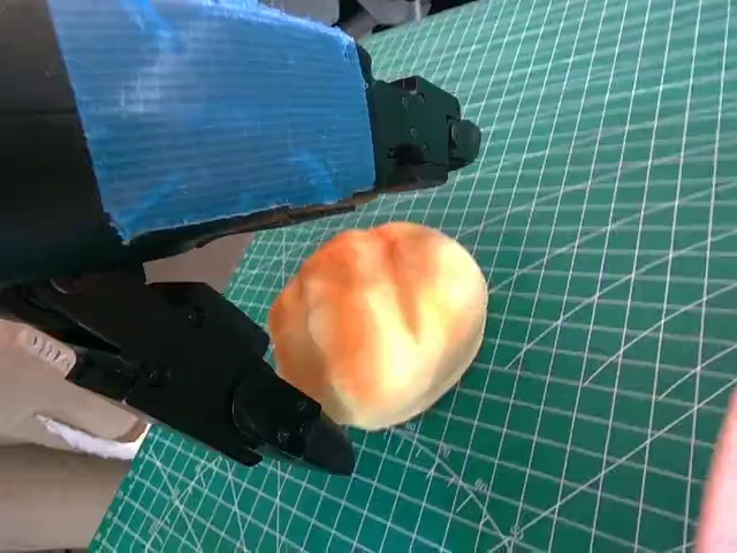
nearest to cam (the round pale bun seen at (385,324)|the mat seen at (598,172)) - The round pale bun
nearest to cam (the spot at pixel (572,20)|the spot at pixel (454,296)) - The spot at pixel (454,296)
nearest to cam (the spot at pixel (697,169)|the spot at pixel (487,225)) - The spot at pixel (697,169)
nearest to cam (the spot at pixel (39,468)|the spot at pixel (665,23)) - The spot at pixel (665,23)
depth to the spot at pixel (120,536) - 20.3 cm
